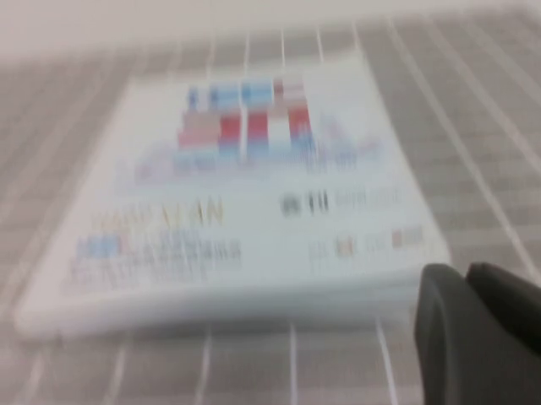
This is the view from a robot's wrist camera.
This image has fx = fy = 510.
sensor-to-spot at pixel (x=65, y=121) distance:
57.1 cm.
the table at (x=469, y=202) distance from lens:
36.9 cm.
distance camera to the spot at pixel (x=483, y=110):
47.6 cm.
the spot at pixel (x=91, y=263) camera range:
27.4 cm.
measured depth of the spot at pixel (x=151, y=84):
46.9 cm.
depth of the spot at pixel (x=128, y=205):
31.4 cm.
